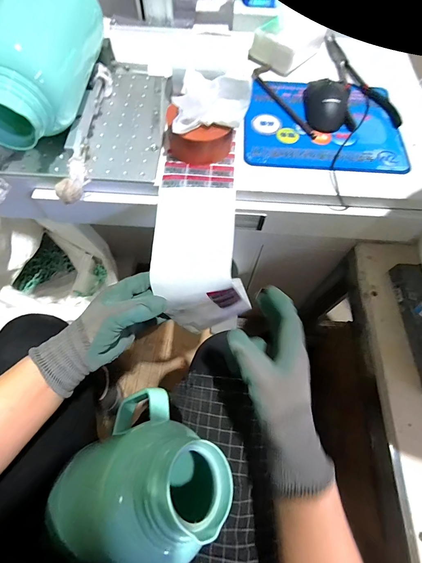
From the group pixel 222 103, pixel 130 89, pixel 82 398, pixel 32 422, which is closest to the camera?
pixel 32 422

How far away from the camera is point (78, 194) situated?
38.6 cm

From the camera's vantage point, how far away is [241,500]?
0.330m

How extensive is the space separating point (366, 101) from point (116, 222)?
0.472 metres

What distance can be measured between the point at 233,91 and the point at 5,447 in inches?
18.93

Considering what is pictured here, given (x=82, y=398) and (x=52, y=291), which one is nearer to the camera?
(x=82, y=398)

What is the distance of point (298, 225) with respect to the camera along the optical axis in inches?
18.40

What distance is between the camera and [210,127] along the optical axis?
1.309 ft

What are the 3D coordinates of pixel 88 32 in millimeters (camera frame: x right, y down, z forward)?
(-176, -356, 410)

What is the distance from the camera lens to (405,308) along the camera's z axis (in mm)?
451

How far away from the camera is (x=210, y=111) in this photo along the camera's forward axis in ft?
1.280

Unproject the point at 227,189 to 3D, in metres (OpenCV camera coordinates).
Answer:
(0.023, -0.130, 0.403)

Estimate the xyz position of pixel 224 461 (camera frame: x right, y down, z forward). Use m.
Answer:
(0.013, 0.172, 0.273)

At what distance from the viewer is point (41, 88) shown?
35.4 centimetres

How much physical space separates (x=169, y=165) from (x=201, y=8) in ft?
1.473

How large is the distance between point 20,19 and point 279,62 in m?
0.405

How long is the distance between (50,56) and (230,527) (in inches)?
24.15

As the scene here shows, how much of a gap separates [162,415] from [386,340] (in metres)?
0.353

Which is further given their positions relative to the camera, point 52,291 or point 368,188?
point 52,291

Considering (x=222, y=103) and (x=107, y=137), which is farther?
(x=107, y=137)

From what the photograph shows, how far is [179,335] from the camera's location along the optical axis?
34.29 inches

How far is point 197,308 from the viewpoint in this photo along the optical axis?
0.401 metres

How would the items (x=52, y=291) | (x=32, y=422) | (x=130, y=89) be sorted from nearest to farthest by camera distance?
(x=32, y=422) < (x=130, y=89) < (x=52, y=291)
